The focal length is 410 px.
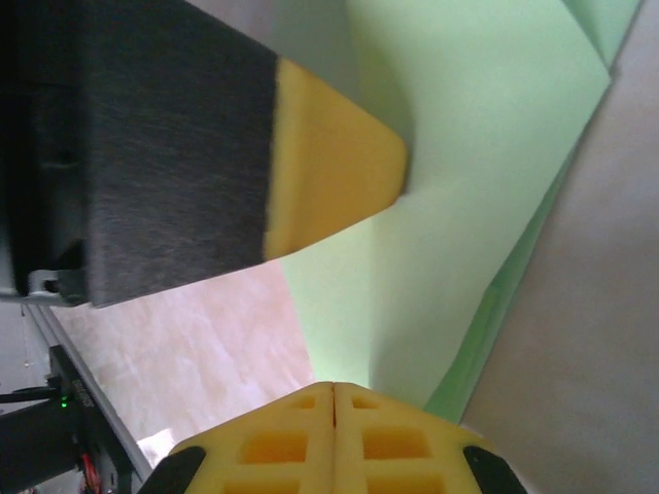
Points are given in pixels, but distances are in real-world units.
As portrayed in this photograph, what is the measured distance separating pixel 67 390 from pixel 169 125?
0.401 meters

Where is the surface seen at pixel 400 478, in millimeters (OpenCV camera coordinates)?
(10, 33, 58)

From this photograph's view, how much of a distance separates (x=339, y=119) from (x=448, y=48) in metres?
0.033

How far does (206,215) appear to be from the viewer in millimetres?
70

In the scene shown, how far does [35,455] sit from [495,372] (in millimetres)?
368

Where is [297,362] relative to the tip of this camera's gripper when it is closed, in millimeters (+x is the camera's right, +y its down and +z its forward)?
(-12, 2, 44)

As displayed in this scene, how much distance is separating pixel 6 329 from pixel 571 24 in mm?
720

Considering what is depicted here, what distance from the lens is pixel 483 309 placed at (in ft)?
0.289

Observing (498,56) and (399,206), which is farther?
(399,206)

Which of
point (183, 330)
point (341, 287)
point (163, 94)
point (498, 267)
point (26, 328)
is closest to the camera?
point (163, 94)

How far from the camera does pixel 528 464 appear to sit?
0.278 feet

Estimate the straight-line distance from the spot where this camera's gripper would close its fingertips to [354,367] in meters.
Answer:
0.025

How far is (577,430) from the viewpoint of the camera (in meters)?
0.077

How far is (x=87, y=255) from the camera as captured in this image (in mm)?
71

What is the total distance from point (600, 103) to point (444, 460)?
64mm

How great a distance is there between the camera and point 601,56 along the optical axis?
6.8cm

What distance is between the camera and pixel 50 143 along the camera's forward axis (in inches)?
2.75

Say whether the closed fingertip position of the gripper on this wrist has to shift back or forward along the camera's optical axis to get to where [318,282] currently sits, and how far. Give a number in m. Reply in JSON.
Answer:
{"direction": "forward", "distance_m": 0.031}

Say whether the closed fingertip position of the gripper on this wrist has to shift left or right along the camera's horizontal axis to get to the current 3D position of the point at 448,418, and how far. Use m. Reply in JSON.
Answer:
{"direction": "right", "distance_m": 0.028}

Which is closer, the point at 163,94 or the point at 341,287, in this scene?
the point at 163,94

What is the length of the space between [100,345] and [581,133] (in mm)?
335

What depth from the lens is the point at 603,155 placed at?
0.069m

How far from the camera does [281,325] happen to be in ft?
0.462

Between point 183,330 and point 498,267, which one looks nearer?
point 498,267

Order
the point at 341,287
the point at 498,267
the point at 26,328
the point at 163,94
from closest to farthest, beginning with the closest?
the point at 163,94, the point at 498,267, the point at 341,287, the point at 26,328

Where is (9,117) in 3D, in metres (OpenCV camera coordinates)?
(-0.054, -0.022, 0.067)

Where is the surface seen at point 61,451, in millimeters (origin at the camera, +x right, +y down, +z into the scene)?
(-216, 161, 322)
